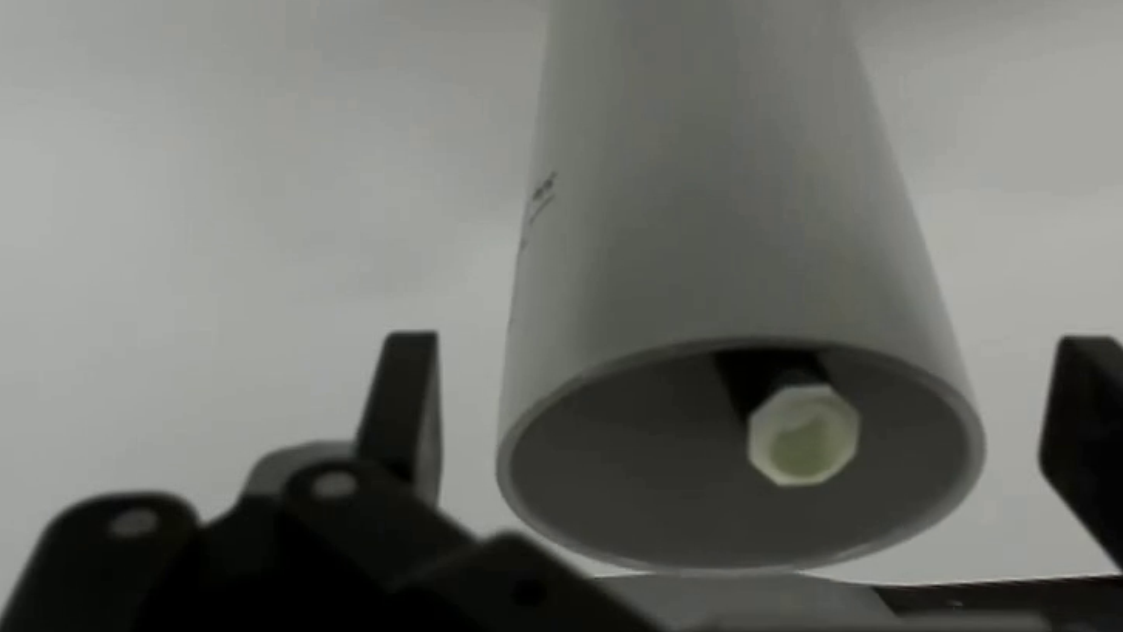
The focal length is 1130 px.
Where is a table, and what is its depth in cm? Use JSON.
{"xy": [162, 421], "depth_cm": 44.4}
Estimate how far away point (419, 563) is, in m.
0.10
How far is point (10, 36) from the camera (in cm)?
29.6
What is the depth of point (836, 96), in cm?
21.9
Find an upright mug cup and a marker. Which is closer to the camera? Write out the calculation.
Upright mug cup: at (703, 173), depth: about 19.7 cm
Marker: at (804, 433), depth: about 16.6 cm
Depths: 16.6 < 19.7
Answer: marker
